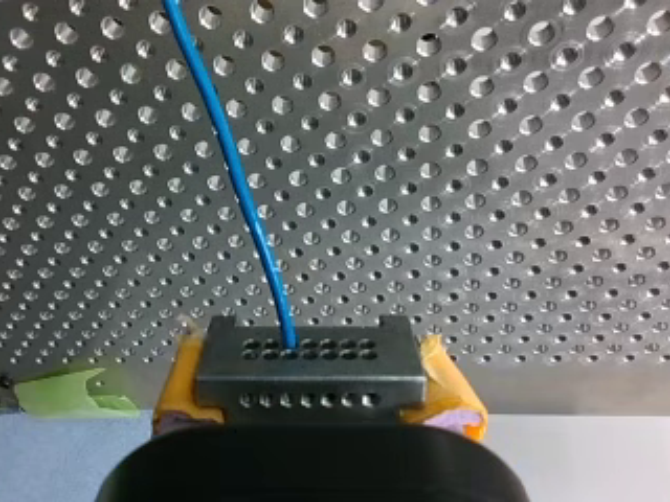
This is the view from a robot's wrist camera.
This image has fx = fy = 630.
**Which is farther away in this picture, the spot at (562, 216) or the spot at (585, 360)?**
spot at (585, 360)

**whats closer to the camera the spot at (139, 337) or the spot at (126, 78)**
spot at (126, 78)

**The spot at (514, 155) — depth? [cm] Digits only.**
27.7

